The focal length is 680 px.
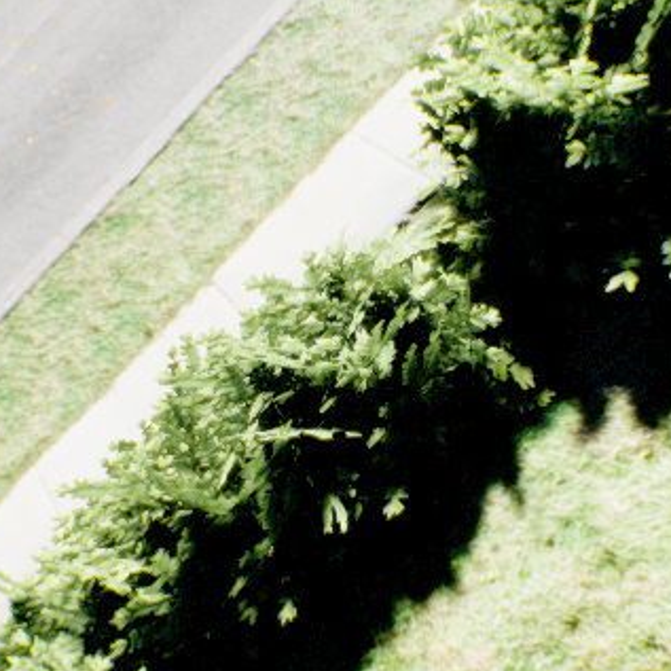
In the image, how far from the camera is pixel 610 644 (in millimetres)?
3436

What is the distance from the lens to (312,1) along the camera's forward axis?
7.02 metres

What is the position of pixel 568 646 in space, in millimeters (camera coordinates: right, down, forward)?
(1244, 1667, 3521)

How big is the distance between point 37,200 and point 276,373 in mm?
5275

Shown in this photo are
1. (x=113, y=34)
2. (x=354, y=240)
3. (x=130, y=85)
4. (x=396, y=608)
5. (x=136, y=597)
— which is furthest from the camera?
(x=113, y=34)

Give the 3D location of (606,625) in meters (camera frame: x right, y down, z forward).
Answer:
(1.43, 1.54, 3.48)

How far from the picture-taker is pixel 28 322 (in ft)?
22.7

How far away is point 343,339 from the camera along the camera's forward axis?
4.06m

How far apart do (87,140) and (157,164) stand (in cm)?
163

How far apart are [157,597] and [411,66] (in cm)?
371

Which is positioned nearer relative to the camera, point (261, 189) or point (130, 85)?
point (261, 189)

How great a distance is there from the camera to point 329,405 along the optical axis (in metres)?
3.87

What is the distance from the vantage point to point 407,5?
6.29m

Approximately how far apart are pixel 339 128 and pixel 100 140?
344 cm

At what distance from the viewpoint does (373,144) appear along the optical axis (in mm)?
5720

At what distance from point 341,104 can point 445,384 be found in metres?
3.22

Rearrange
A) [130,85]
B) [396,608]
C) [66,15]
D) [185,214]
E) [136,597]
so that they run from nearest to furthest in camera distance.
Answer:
[136,597], [396,608], [185,214], [130,85], [66,15]

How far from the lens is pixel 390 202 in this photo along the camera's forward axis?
536 cm

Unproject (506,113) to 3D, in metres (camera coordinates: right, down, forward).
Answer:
(0.94, -1.21, 3.76)

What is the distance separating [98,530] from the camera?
424cm

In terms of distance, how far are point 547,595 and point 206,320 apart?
3438 mm

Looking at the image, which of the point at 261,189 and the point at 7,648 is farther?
the point at 261,189

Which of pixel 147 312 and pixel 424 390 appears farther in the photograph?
pixel 147 312
